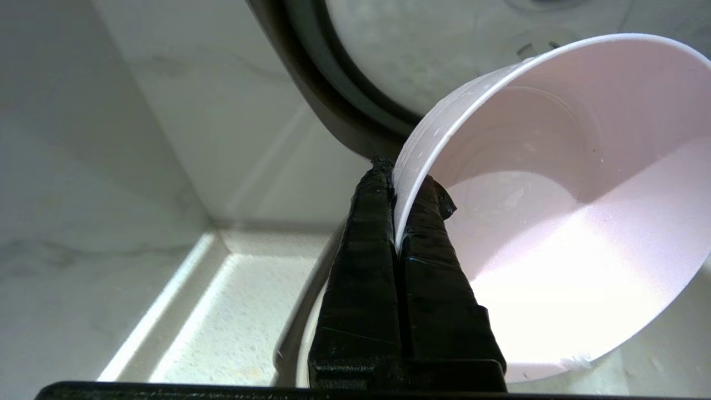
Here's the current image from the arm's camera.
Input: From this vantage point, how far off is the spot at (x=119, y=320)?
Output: roughly 34.8 cm
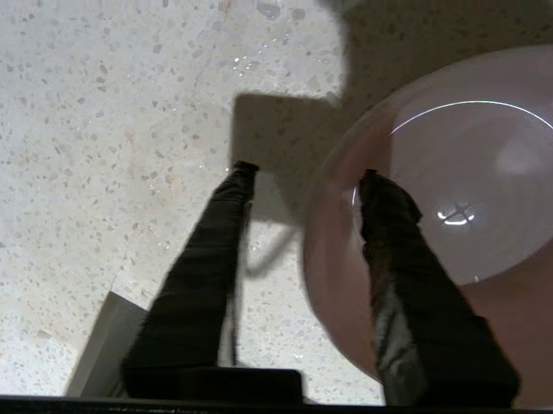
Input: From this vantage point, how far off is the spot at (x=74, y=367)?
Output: roughly 23.3 cm
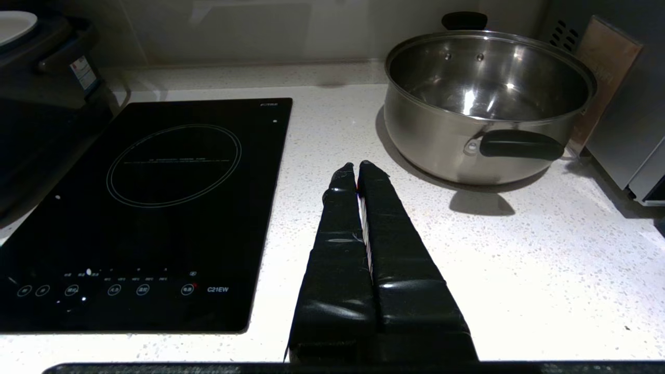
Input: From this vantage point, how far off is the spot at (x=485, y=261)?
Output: roughly 31.2 cm
